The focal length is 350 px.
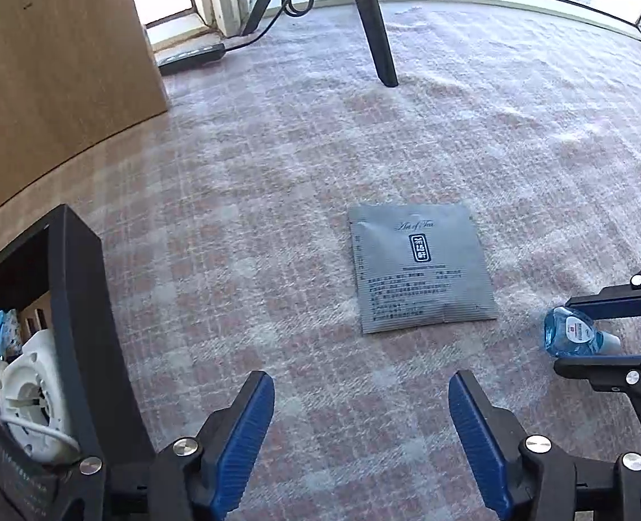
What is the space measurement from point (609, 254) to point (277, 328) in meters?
0.226

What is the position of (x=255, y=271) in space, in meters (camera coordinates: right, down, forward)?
(-0.036, 0.006, 0.187)

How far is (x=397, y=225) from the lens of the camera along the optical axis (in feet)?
0.626

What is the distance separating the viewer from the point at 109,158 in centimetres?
23.8

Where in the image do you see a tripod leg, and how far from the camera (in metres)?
(367, 3), 0.212 metres

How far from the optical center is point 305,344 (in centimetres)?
16.8

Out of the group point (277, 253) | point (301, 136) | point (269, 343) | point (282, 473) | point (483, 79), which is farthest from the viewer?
point (483, 79)

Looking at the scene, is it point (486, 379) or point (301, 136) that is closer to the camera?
point (486, 379)

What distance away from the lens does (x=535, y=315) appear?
166 mm

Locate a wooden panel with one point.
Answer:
(28, 43)

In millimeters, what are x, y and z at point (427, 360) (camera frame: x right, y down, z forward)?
(52, 50, 161)

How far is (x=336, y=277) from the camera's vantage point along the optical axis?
0.601 feet

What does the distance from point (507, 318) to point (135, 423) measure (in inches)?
8.05

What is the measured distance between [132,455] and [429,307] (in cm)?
16.2

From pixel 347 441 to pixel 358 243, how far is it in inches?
4.04

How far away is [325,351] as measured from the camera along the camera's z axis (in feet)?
0.546

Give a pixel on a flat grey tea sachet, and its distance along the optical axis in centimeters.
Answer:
[421,269], 17.4 centimeters

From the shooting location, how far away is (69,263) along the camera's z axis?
0.149 m

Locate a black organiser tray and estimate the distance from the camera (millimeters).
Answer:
[79, 308], 144 millimeters

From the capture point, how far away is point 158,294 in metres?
0.184

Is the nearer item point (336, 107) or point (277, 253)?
point (277, 253)

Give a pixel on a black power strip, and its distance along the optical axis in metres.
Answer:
(192,57), 0.269 metres
